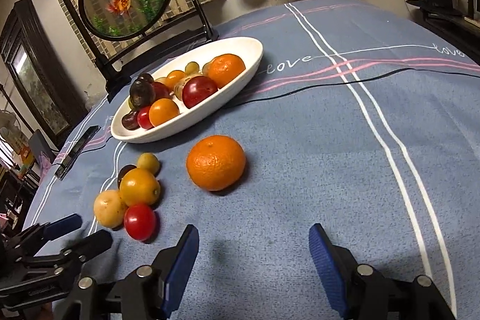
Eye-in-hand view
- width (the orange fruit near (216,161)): 4.3 cm
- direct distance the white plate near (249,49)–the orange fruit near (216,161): 22.5 cm
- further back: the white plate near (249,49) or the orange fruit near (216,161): The white plate
